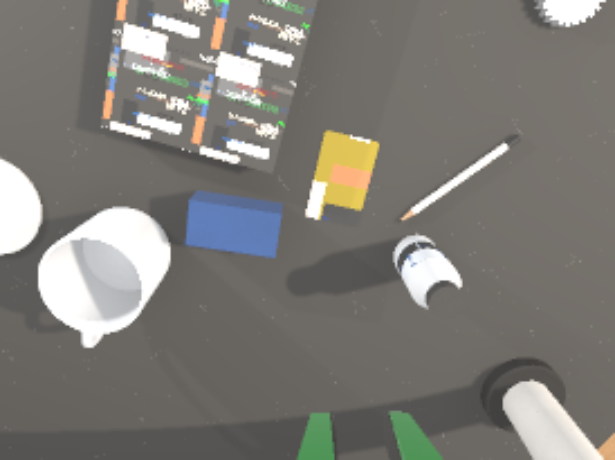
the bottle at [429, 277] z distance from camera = 45 centimeters
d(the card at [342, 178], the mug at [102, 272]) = 27 centimeters
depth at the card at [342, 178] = 52 centimeters
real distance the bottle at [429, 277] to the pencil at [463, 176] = 13 centimeters
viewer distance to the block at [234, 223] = 48 centimeters
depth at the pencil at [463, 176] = 52 centimeters
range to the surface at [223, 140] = 48 centimeters
